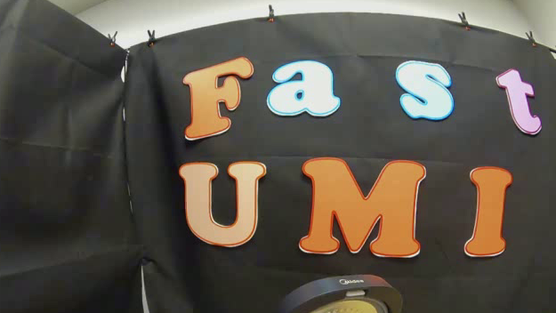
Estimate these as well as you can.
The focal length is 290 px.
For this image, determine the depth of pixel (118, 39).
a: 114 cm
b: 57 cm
a: 114 cm
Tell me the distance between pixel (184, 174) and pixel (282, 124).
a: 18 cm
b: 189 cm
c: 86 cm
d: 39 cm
d: 39 cm
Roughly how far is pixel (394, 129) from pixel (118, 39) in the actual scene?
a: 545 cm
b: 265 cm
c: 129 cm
c: 129 cm
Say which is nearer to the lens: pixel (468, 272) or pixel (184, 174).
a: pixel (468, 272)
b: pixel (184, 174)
a: pixel (468, 272)
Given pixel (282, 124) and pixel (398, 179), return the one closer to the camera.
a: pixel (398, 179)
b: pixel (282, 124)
a: pixel (398, 179)
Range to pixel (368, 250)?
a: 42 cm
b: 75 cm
b: 75 cm
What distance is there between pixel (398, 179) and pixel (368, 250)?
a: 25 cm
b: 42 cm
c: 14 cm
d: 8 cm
a: 25 cm
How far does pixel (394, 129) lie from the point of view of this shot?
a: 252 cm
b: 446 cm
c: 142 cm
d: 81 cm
d: 81 cm
